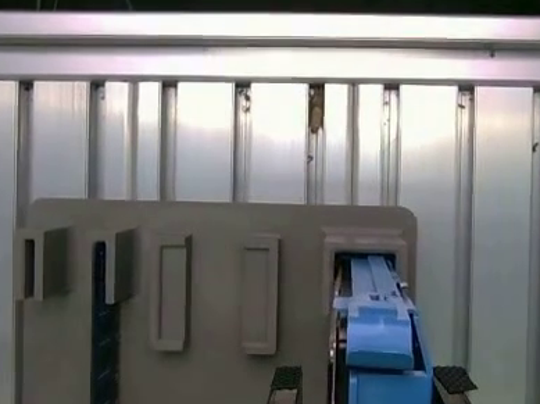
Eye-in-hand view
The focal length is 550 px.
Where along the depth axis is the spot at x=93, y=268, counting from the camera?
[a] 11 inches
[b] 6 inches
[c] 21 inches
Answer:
a
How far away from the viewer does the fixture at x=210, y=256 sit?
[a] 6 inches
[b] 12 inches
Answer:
b
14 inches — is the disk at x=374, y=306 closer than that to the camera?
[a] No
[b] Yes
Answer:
b
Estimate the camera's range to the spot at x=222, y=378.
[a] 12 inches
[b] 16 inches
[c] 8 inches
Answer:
a
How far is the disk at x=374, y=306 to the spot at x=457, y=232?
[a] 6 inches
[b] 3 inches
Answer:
a
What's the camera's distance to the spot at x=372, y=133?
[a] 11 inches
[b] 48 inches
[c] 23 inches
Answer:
a
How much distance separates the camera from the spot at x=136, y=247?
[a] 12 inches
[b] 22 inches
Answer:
a
